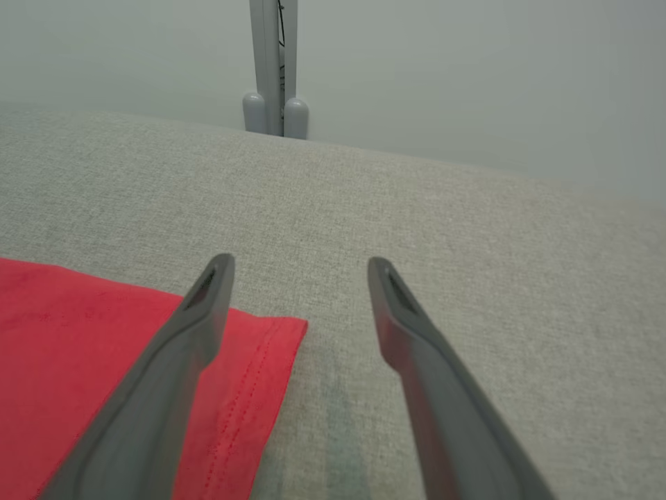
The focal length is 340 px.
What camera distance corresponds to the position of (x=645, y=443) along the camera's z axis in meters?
0.159

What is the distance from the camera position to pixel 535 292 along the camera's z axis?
0.204 m

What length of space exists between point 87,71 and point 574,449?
0.755 meters

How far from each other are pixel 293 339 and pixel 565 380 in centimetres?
13.5

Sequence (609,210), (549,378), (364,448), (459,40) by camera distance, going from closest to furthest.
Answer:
(364,448), (549,378), (609,210), (459,40)

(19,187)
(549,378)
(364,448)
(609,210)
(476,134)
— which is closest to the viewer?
(364,448)

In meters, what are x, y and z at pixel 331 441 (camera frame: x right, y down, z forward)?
(-0.001, 0.080, 0.142)

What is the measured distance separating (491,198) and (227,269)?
0.223m

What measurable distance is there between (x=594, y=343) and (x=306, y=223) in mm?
171

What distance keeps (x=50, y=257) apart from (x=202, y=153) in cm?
12.9

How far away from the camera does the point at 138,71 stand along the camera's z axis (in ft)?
1.702

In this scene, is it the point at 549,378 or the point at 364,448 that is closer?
the point at 364,448

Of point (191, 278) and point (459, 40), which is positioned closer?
point (191, 278)

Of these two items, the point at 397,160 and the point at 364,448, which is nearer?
the point at 364,448

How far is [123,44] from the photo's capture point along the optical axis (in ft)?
1.601

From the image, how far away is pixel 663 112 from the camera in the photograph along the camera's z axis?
17.96 inches

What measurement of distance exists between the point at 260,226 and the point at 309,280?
0.050 metres

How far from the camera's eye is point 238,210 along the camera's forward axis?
0.218 m

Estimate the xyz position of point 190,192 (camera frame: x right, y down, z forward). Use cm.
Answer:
(-9.8, -4.0, 22.3)

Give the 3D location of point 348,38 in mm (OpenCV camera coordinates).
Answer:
(20, -282, 448)

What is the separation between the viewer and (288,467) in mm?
135

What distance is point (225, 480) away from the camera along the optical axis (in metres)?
0.125

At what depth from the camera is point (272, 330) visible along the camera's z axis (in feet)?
0.515
